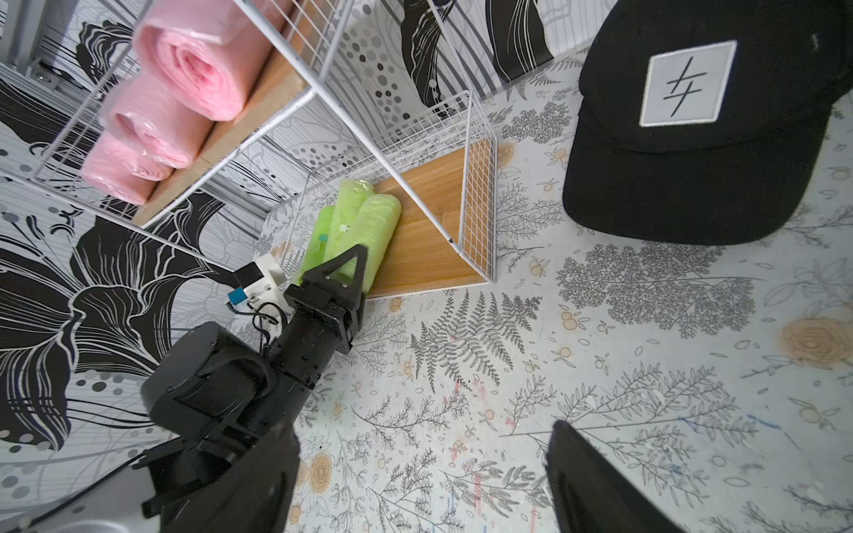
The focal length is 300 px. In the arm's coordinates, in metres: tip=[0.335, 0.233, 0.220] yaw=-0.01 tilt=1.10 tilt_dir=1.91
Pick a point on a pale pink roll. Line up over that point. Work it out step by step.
Pale pink roll: pixel (146, 117)
Going straight down, the gripper lands at: (567, 448)
Error right in the image ≈ -0.145 m
Error up in the image ≈ 0.161 m
Image right, in the arm's axes = (cos(yaw), sin(yaw)) = (cos(-0.01), sin(-0.01)) = (1.000, -0.010)
Image up, in the arm's axes = (-sin(yaw), cos(yaw)) = (0.010, 1.000)
Move = error right × image right + error up × image up = -0.145 × (1.000, -0.010) + 0.161 × (0.010, 1.000) = (-0.143, 0.162) m
Target = tip + move = (0.335, 0.233) + (-0.143, 0.162) = (0.192, 0.395) m
Length of the move = √((-0.143)² + 0.162²) = 0.216 m
Already lined up (within 0.02 m)? 0.216 ≥ 0.02, so no
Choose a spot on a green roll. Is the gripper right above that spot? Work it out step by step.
Green roll: pixel (315, 250)
Going straight down, the gripper lands at: (567, 448)
Error right in the image ≈ -0.283 m
Error up in the image ≈ 0.239 m
Image right, in the arm's axes = (cos(yaw), sin(yaw)) = (cos(-0.01), sin(-0.01)) = (1.000, -0.010)
Image up, in the arm's axes = (-sin(yaw), cos(yaw)) = (0.010, 1.000)
Move = error right × image right + error up × image up = -0.283 × (1.000, -0.010) + 0.239 × (0.010, 1.000) = (-0.281, 0.242) m
Target = tip + move = (0.335, 0.233) + (-0.281, 0.242) = (0.054, 0.475) m
Length of the move = √((-0.281)² + 0.242²) = 0.371 m
Lined up (within 0.02 m)? 0.371 ≥ 0.02, so no
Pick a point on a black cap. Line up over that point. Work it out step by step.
Black cap: pixel (712, 84)
Going straight down, the gripper lands at: (567, 448)
Error right in the image ≈ 0.165 m
Error up in the image ≈ 0.219 m
Image right, in the arm's axes = (cos(yaw), sin(yaw)) = (cos(-0.01), sin(-0.01)) = (1.000, -0.010)
Image up, in the arm's axes = (-sin(yaw), cos(yaw)) = (0.010, 1.000)
Move = error right × image right + error up × image up = 0.165 × (1.000, -0.010) + 0.219 × (0.010, 1.000) = (0.167, 0.217) m
Target = tip + move = (0.335, 0.233) + (0.167, 0.217) = (0.502, 0.450) m
Length of the move = √(0.167² + 0.217²) = 0.274 m
Already lined up (within 0.02 m)? 0.274 ≥ 0.02, so no
